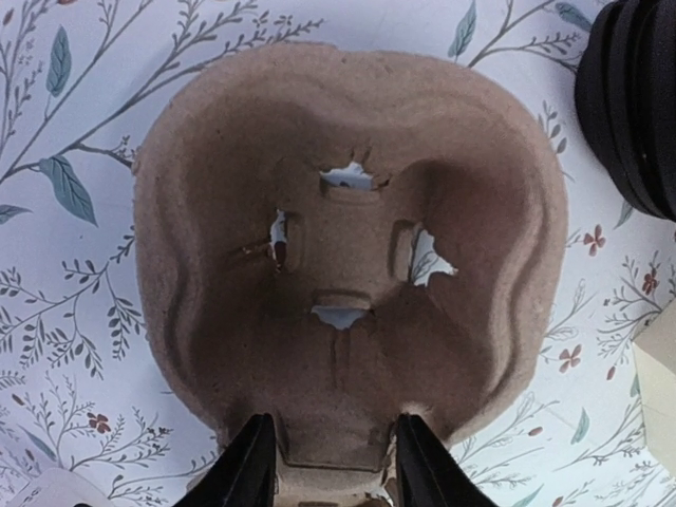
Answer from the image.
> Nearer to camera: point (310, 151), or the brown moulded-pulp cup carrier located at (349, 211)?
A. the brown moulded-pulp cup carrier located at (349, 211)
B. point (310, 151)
B
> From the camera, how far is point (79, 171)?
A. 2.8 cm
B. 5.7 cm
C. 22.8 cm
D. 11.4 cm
D
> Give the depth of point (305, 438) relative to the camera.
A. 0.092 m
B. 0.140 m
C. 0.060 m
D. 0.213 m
A
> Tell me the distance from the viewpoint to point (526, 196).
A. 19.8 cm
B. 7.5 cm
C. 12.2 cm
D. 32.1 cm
B
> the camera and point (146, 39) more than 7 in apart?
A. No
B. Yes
A
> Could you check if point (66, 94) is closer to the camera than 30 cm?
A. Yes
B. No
A
